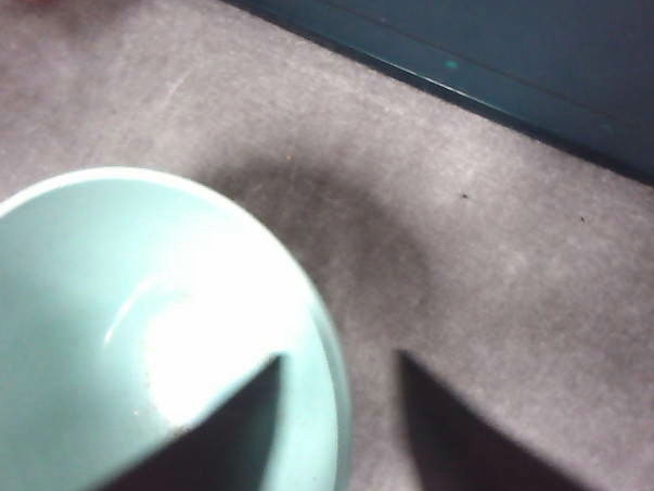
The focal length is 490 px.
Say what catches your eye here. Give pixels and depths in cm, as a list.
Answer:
- mint-green ribbed bowl [91, 317]: 16.5 cm

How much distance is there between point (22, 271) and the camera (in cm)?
14.4

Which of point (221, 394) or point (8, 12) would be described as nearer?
point (221, 394)

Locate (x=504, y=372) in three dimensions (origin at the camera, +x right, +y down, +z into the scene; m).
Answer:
(0.053, 0.038, 0.146)

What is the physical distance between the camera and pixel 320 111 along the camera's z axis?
16.5 centimetres

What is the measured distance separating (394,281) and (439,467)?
0.083 metres

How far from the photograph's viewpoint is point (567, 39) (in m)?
0.143

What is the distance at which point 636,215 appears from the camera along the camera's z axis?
0.140m

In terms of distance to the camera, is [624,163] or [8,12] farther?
[8,12]

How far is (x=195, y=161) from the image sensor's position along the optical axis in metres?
0.175

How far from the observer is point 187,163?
6.91 inches

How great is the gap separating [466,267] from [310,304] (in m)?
0.067

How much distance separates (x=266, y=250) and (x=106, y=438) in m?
0.104

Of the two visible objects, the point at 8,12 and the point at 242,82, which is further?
the point at 8,12

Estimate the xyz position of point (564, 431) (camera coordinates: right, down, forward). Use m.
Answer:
(0.069, 0.054, 0.141)

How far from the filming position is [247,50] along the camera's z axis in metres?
0.173

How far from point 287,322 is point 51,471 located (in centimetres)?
8.4

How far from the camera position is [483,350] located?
147 millimetres
